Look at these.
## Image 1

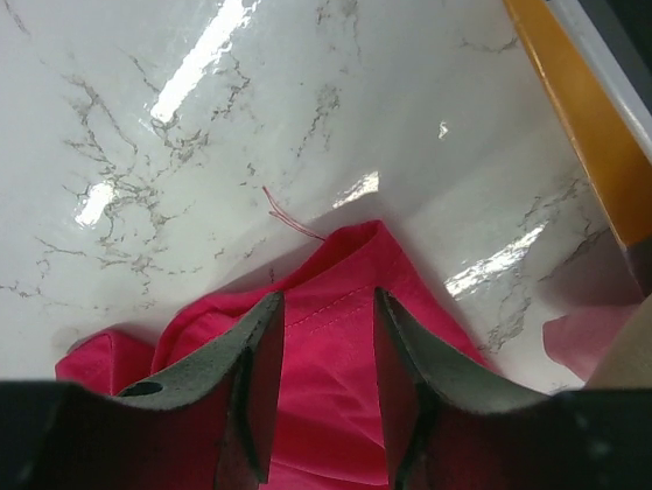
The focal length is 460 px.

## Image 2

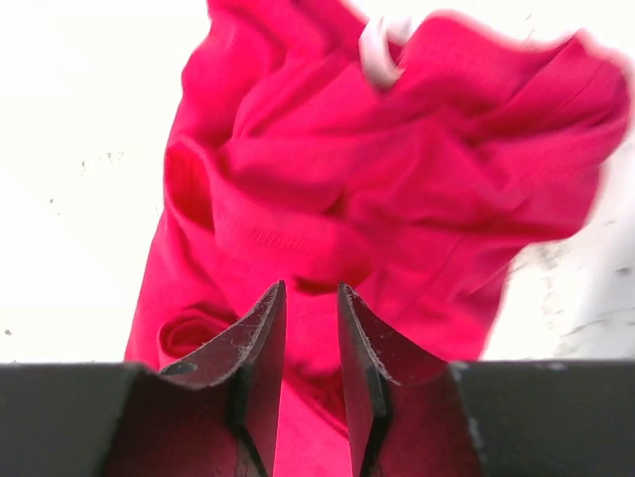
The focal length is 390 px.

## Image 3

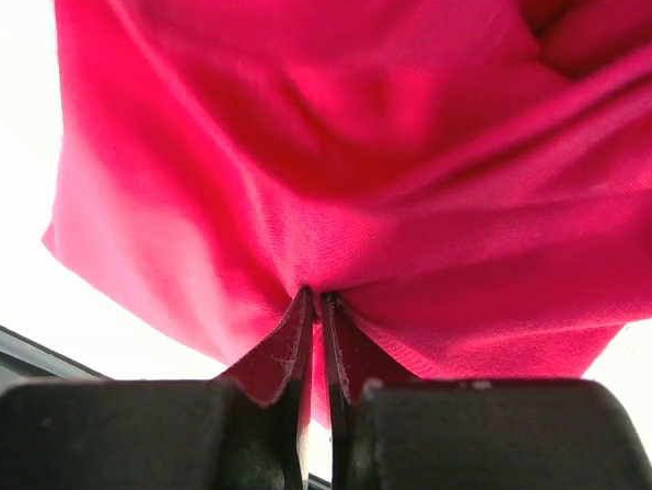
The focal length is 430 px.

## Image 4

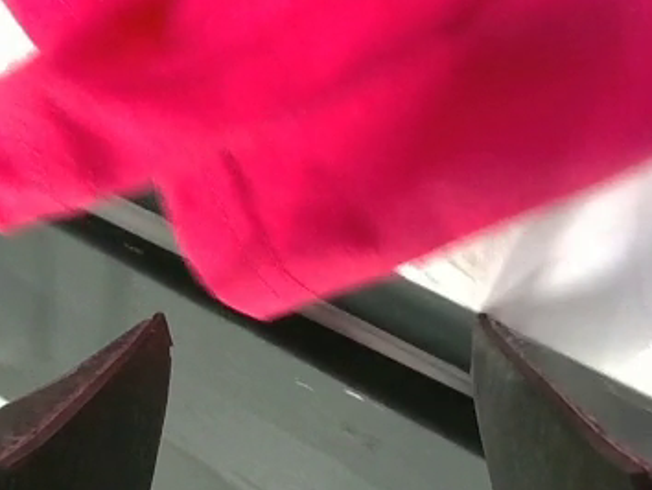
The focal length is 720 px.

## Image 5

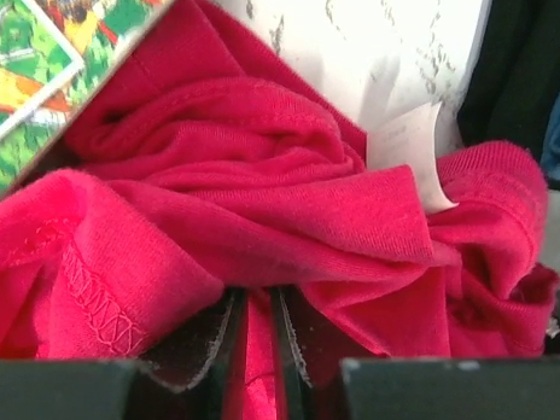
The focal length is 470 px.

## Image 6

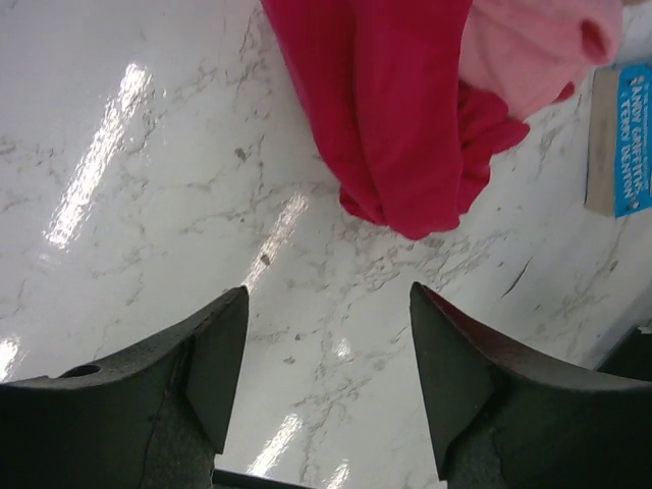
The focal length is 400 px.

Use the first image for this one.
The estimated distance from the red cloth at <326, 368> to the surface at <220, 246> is 0.071 metres.
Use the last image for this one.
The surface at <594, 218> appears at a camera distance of 0.405 metres.
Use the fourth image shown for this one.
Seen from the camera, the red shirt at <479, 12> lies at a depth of 0.097 metres.
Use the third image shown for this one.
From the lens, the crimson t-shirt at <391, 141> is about 0.107 metres away.
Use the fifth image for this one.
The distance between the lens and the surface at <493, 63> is 0.136 metres.
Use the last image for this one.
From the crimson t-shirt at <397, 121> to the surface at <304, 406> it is 0.285 metres.
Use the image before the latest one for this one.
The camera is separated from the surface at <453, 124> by 0.148 metres.
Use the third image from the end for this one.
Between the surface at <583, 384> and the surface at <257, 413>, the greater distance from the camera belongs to the surface at <257, 413>.
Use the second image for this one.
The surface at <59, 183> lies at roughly 0.231 metres from the camera.
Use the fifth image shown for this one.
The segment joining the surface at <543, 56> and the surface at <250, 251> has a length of 0.097 metres.
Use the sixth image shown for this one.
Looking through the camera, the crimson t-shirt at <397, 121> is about 0.244 metres away.
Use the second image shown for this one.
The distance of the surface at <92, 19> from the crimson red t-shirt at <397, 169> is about 0.182 metres.
